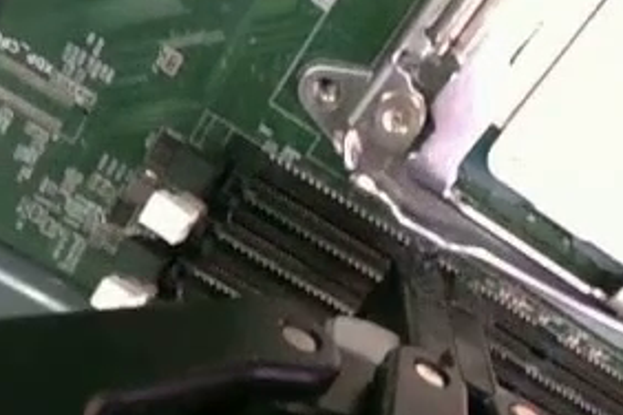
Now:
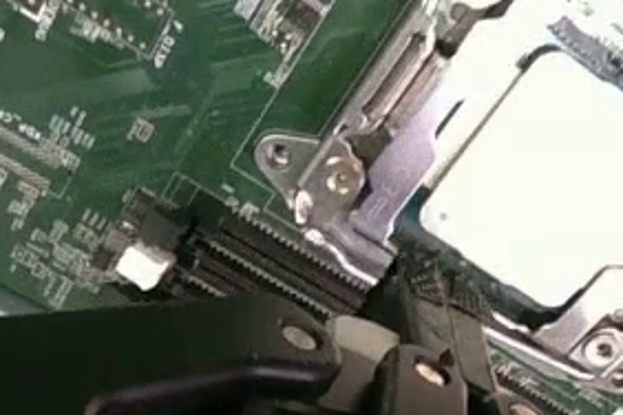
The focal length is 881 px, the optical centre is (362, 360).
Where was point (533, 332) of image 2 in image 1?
[609, 296]
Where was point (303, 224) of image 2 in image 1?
[352, 169]
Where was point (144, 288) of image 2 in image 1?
[172, 241]
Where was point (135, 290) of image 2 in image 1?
[161, 244]
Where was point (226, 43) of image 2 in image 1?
out of view
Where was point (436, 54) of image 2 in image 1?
out of view
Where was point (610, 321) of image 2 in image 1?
out of view
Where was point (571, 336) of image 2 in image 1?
out of view
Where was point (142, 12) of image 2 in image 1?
out of view
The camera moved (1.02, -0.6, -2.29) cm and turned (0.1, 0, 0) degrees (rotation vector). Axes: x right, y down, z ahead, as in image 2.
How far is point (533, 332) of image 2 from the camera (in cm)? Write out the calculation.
In image 1: (609, 296)
Lens distortion: small
With the camera's turn undone = (609, 296) rotated by (-0.1, 0, 0) degrees = (609, 298)
Parallax in x = 609 - 533 = 76 px
Pixels from centre = 609 - 362 = 247 px
Depth = (focal length * move right - pixels from centre * move ahead) / parallax = (881 * 1.02 - 247 * (-2.29)) / 76 = (898.62 - (-565.63)) / 76 = 1464.25 / 76 = 19.3 cm
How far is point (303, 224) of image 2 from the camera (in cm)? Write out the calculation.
In image 1: (352, 169)
Lens distortion: small
With the camera's turn undone = (352, 169) rotated by (-0.1, 0, 0) degrees = (352, 171)
Parallax in y = 171 - 224 = -53 px
Pixels from centre = 171 - 360 = -189 px
Depth = (focal length * move down - pixels from centre * move ahead) / parallax = (881 * (-0.6) - (-189) * (-2.29)) / (-53) = (-528.6 - 432.81) / (-53) = -961.41 / (-53) = 18.1 cm
